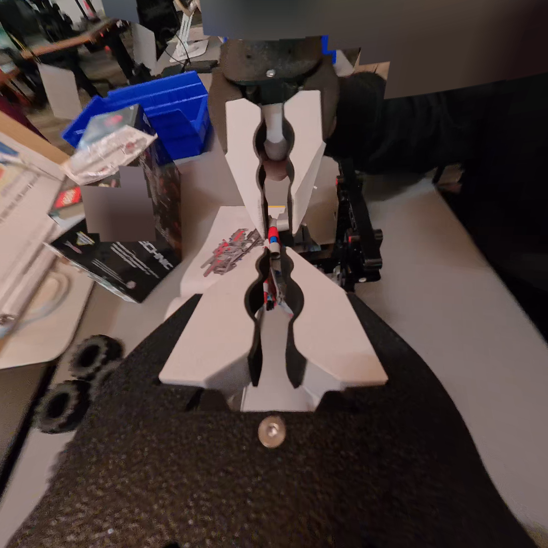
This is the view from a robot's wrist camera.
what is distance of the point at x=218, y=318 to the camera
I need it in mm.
84 mm.
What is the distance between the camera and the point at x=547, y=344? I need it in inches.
9.6 in.
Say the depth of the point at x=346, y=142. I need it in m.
0.301 m.
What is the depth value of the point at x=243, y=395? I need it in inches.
10.1 in.
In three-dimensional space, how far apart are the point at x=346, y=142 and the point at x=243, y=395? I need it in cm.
33.6 cm.
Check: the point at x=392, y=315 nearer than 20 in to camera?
Yes.
